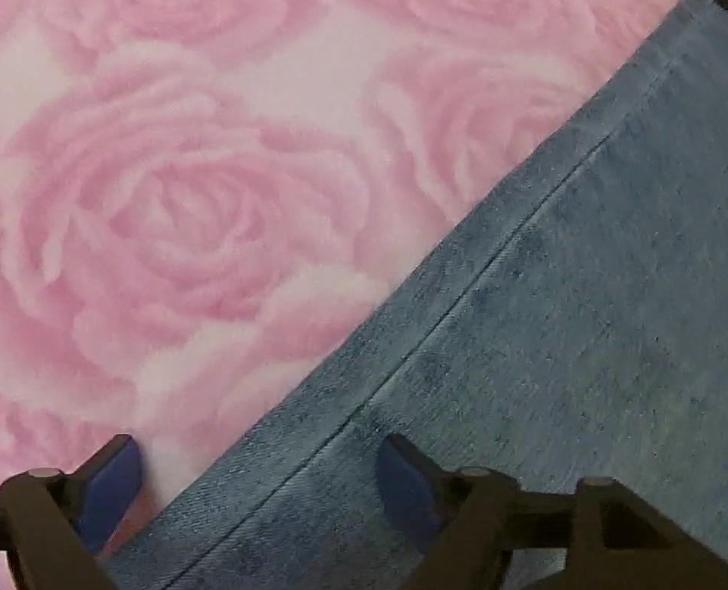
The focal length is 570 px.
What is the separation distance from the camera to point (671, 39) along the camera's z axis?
22.2 centimetres

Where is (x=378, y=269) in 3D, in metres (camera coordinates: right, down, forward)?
(0.004, -0.007, 0.153)

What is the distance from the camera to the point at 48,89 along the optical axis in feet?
0.529

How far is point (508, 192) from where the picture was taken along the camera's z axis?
17.0 centimetres

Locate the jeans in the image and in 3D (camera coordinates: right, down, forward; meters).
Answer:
[673,298], at (0.100, 0.000, 0.167)

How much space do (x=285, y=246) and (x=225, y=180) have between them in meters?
0.027

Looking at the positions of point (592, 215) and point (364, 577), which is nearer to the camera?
point (364, 577)

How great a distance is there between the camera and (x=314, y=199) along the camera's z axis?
159 mm

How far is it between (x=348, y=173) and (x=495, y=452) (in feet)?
0.284

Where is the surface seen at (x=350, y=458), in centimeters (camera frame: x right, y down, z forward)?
(-0.3, 3.8, 13.2)

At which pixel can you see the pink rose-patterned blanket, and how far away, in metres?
(150,222), 0.149 metres

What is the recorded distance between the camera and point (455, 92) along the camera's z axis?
18.5cm

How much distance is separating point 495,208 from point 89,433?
12.7 centimetres

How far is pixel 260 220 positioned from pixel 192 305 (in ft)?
0.100

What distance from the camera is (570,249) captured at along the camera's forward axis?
0.165 meters

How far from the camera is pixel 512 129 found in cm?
18.2

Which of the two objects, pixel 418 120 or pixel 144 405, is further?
pixel 418 120

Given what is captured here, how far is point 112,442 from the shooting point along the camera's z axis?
11.6cm

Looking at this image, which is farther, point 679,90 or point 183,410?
point 679,90
